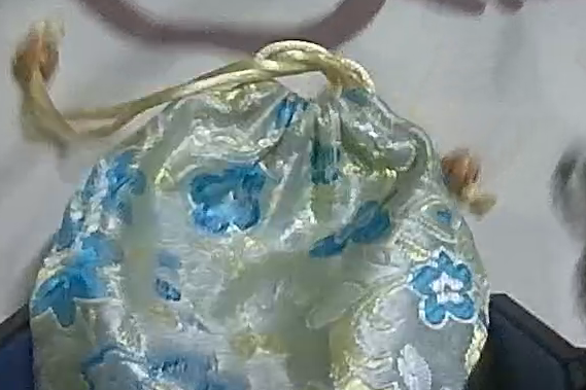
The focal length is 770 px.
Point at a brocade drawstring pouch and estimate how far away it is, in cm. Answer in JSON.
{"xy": [263, 293], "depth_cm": 12.5}
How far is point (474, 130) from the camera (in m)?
0.22
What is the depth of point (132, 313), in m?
0.12
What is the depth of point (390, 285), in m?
0.12
